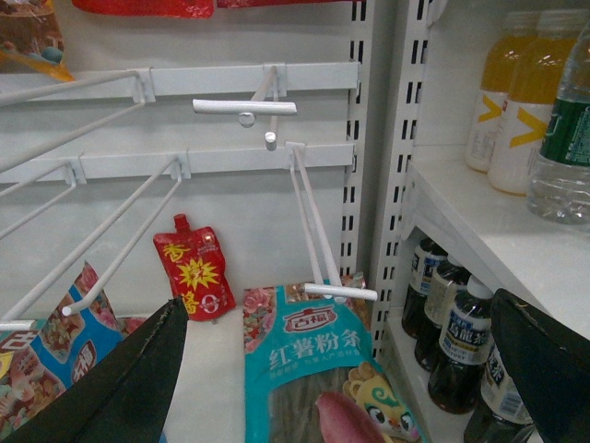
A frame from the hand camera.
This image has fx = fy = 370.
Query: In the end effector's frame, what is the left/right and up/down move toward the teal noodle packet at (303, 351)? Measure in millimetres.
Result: Go 8 mm left and 310 mm down.
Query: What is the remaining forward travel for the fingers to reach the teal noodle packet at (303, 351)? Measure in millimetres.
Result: Close to 264 mm.
